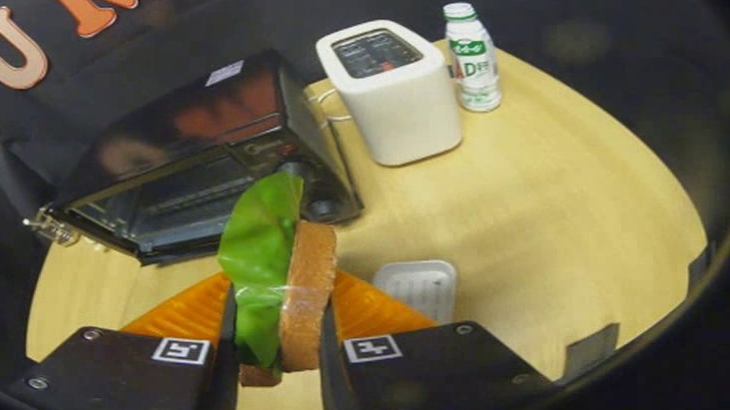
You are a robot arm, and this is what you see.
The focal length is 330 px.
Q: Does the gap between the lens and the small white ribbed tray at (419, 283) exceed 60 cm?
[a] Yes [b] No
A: [b]
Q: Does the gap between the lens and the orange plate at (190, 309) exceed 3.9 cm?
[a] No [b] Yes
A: [b]
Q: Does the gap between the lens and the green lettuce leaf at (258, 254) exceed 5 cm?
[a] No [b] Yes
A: [b]
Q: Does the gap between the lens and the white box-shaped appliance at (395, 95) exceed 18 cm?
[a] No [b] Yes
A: [b]
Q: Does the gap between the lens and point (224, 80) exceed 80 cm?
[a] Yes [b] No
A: [b]
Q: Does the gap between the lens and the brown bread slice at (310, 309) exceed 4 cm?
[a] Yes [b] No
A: [a]
